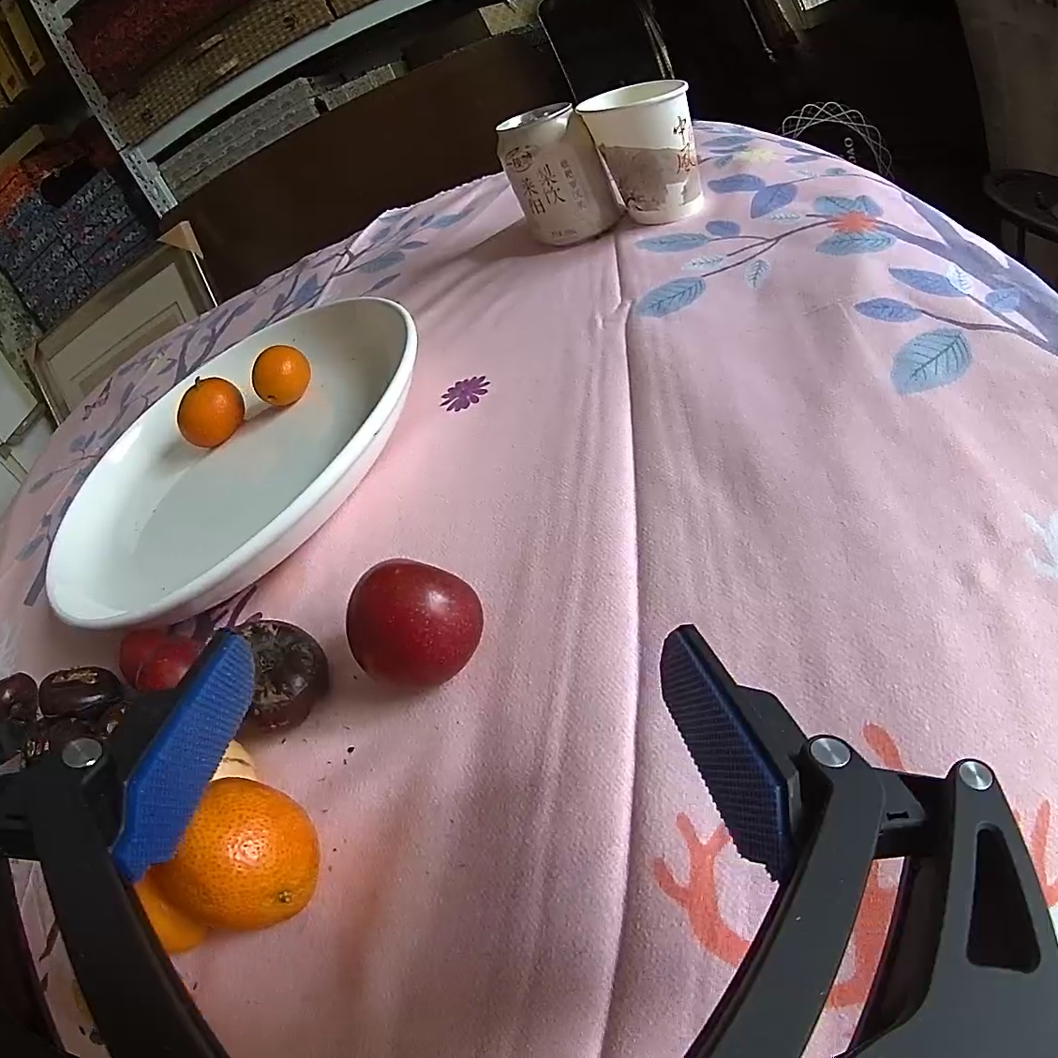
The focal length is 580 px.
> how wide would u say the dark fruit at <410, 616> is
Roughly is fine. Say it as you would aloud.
four centimetres
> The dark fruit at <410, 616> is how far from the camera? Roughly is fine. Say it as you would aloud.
sixteen centimetres
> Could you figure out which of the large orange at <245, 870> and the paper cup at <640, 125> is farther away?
the paper cup
